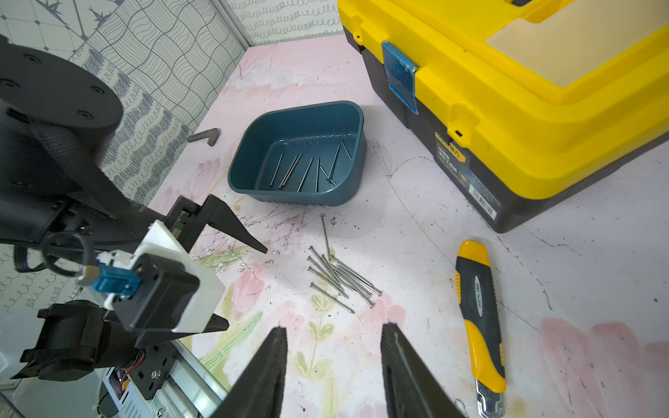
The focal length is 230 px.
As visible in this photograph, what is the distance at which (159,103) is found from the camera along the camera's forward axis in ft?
2.07

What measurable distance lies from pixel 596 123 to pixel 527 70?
49 mm

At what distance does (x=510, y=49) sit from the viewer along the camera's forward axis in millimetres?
167

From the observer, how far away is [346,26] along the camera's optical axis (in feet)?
1.11

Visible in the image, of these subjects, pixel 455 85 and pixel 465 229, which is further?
pixel 465 229

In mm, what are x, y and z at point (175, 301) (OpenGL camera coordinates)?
(-89, -52, -133)

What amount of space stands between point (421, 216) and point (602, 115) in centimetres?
20.6

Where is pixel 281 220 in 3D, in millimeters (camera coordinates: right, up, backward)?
(-89, -27, -420)

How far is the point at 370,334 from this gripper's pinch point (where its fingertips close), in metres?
0.23

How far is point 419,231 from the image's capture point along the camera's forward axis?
0.32 metres

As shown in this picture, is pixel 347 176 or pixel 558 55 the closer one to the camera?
pixel 558 55

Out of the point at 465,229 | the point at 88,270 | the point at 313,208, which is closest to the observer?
the point at 88,270

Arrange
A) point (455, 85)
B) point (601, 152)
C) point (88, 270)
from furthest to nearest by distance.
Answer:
point (455, 85) → point (601, 152) → point (88, 270)

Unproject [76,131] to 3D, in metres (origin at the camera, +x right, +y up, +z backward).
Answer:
(-0.152, 0.040, -0.139)

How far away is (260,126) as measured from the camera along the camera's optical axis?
1.536 ft

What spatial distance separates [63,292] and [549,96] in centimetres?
91.2

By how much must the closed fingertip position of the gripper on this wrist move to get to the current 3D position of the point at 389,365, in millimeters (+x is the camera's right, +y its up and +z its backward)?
(20, -4, 10)

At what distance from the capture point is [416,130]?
352mm

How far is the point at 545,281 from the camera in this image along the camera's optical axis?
0.805 ft

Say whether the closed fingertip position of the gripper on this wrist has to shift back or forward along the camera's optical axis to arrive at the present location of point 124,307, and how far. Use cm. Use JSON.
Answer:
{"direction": "forward", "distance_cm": 3.9}

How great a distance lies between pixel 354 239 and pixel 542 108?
0.25 m

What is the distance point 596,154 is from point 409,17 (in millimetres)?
179

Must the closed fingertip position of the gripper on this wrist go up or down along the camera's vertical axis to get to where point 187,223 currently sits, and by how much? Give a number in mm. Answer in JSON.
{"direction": "up", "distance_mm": 35}

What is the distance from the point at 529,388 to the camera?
220 mm

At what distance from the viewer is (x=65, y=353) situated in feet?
1.05

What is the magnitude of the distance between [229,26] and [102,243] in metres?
0.81
